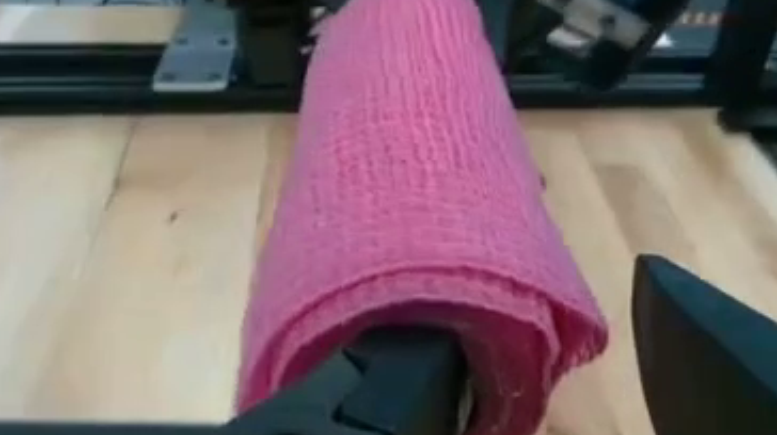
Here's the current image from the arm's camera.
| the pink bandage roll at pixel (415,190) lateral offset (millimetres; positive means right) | -19 |
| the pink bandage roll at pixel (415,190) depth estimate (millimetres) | 92 |
